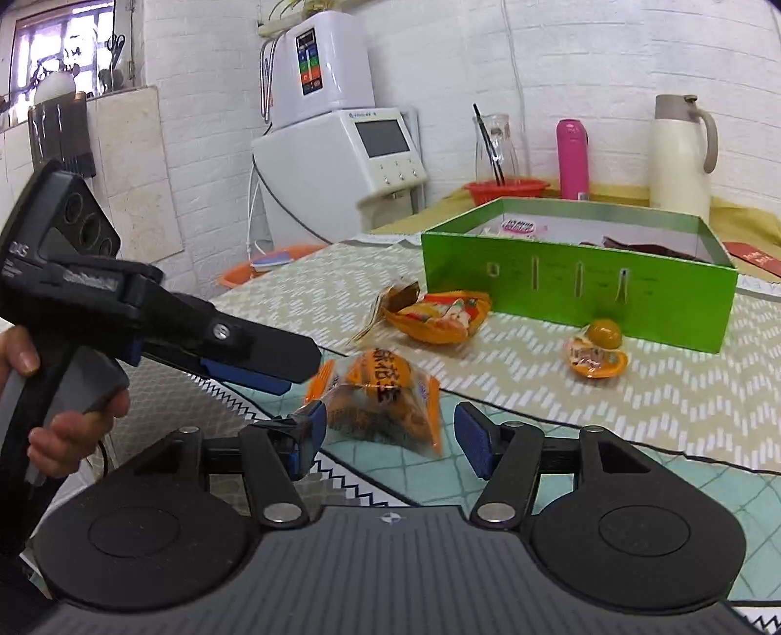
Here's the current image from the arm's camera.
Between the green-rimmed box at (660, 298) and the white appliance at (342, 170), the one that comes first in depth is the green-rimmed box.
The object referred to as the orange snack pack at (443, 318) is roughly 7.9 cm long.
The orange snack pack at (443, 318) is at a depth of 26.2 cm.
